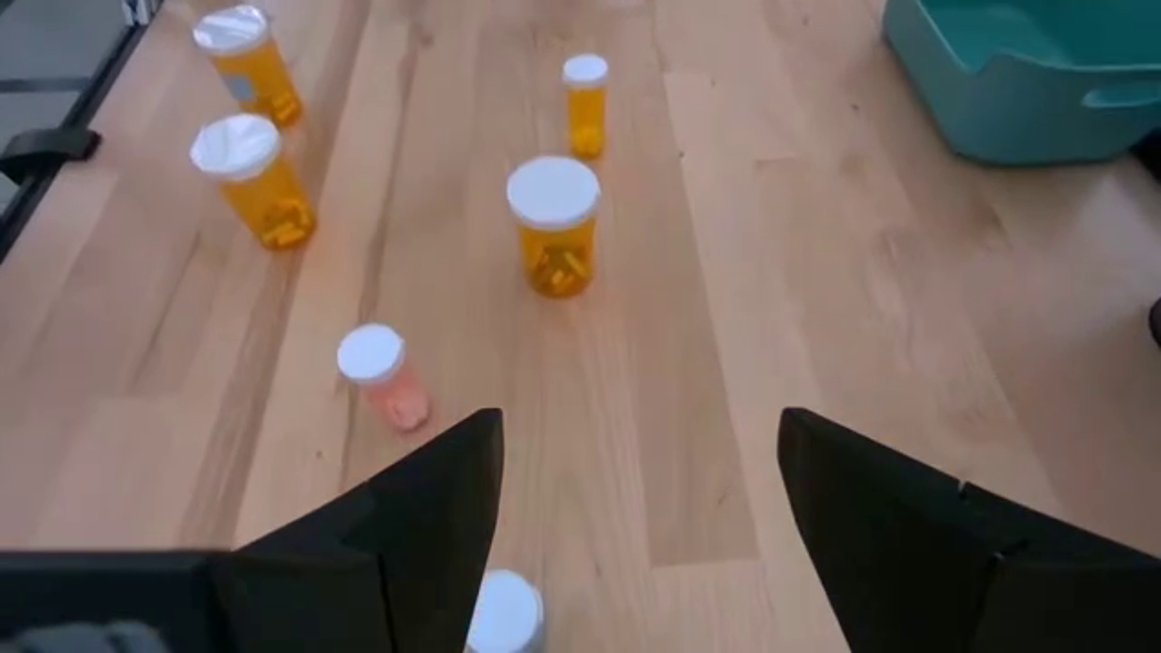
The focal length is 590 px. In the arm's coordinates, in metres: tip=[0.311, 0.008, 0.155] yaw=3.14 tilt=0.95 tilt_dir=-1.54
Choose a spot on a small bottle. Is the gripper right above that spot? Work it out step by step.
Small bottle: pixel (372, 352)
Where the gripper would land: (625, 594)
Gap right in the image ≈ -0.102 m
Gap up in the image ≈ 0.082 m
Image right, in the arm's axes = (cos(yaw), sin(yaw)) = (cos(3.14), sin(3.14)) = (-1.000, 0.002)
Image up, in the arm's axes = (-sin(yaw), cos(yaw)) = (-0.002, -1.000)
Move = gap right × image right + gap up × image up = -0.102 × (-1.000, 0.002) + 0.082 × (-0.002, -1.000) = (0.102, -0.082) m
Goal = tip + move = (0.311, 0.008) + (0.102, -0.082) = (0.413, -0.074) m
Distance to move = √(0.102² + (-0.082)²) = 0.131 m
Lined up (within 0.02 m)? 0.131 ≥ 0.02, so no
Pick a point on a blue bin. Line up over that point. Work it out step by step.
Blue bin: pixel (1034, 71)
Where the gripper would land: (625, 594)
Gap right in the image ≈ 0.235 m
Gap up in the image ≈ 0.252 m
Image right, in the arm's axes = (cos(yaw), sin(yaw)) = (cos(3.14), sin(3.14)) = (-1.000, 0.002)
Image up, in the arm's axes = (-sin(yaw), cos(yaw)) = (-0.002, -1.000)
Move = gap right × image right + gap up × image up = 0.235 × (-1.000, 0.002) + 0.252 × (-0.002, -1.000) = (-0.236, -0.252) m
Goal = tip + move = (0.311, 0.008) + (-0.236, -0.252) = (0.075, -0.244) m
Distance to move = √((-0.236)² + (-0.252)²) = 0.345 m
Lined up to begin with (within 0.02 m)? 0.345 ≥ 0.02, so no
